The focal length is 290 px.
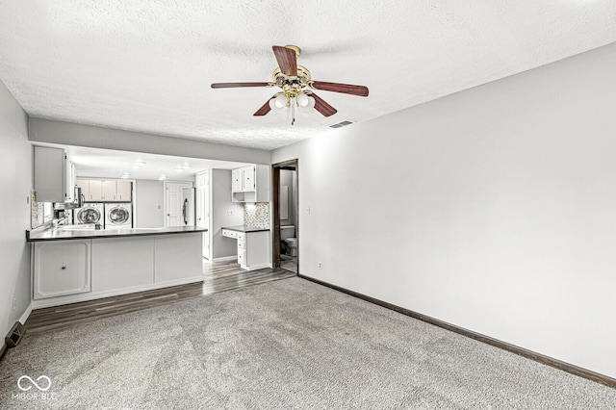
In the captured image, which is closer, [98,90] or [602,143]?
[602,143]

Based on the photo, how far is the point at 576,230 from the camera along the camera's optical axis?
235 cm

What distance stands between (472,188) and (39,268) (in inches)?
213

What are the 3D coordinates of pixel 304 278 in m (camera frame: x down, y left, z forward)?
(1.34, 0.06, 5.31)

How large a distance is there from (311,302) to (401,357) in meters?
1.64

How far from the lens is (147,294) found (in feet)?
14.5

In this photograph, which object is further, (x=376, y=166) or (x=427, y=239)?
(x=376, y=166)

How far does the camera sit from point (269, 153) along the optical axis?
20.4 feet

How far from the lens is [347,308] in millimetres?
3797

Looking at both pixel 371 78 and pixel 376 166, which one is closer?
pixel 371 78

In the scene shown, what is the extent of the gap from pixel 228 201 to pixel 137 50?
4.96m

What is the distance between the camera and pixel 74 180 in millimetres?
6008

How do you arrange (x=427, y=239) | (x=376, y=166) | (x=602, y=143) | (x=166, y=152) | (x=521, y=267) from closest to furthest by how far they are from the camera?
(x=602, y=143)
(x=521, y=267)
(x=427, y=239)
(x=376, y=166)
(x=166, y=152)

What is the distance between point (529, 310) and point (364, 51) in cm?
263

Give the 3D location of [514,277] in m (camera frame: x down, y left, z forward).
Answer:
(0.67, -1.90, 2.69)

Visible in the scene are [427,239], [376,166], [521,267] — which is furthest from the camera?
[376,166]

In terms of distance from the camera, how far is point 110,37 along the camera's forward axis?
204 centimetres

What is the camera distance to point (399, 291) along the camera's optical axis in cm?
368

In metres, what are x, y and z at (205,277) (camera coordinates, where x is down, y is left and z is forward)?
(1.35, 1.90, 5.43)

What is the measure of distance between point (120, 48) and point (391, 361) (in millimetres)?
3303

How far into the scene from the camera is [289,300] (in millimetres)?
4117

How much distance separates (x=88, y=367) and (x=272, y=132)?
11.8ft

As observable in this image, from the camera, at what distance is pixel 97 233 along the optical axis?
14.3 feet
